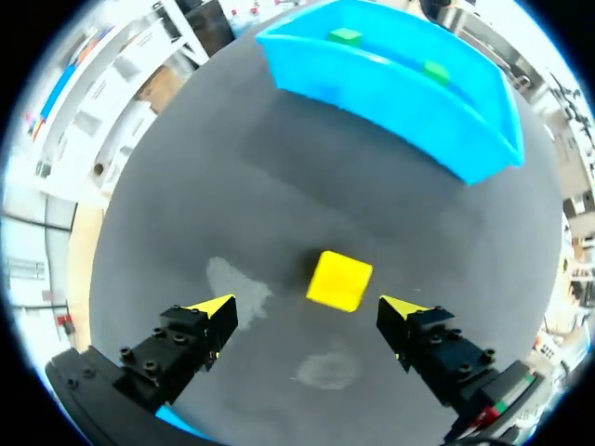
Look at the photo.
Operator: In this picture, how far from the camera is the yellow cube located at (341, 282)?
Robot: 11.0 cm
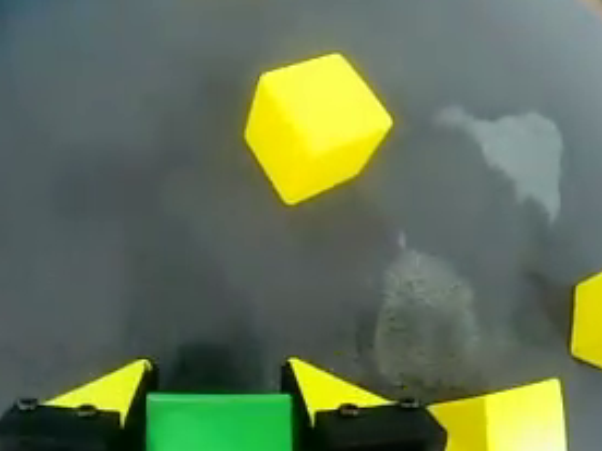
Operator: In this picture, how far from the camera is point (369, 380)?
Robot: 12.2 cm
